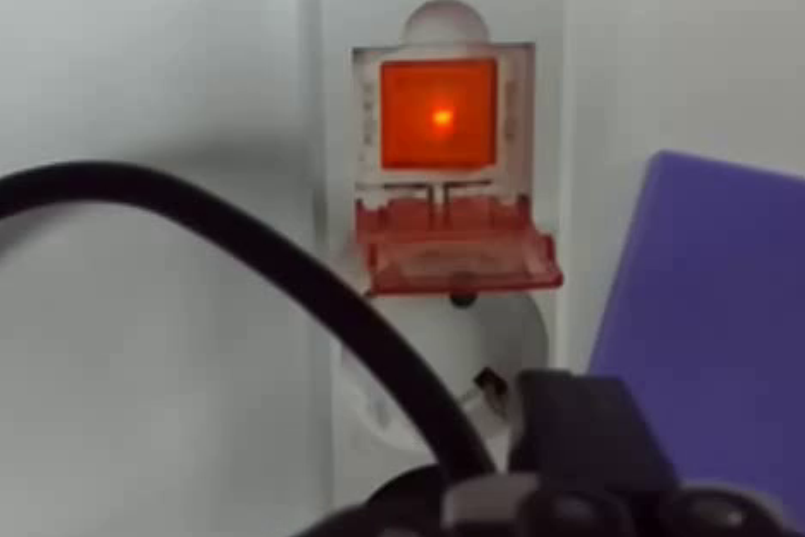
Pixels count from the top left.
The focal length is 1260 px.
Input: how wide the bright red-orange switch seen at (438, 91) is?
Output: About 22 mm across.
